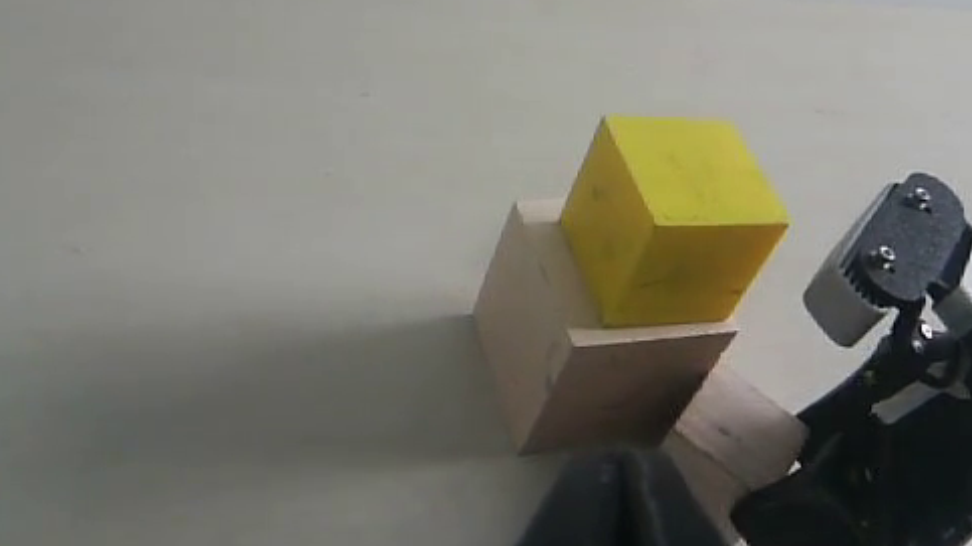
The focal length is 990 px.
How much jaw opening does the yellow cube at (673,220) require?
(A) 0.193 m
(B) 0.093 m

(B)

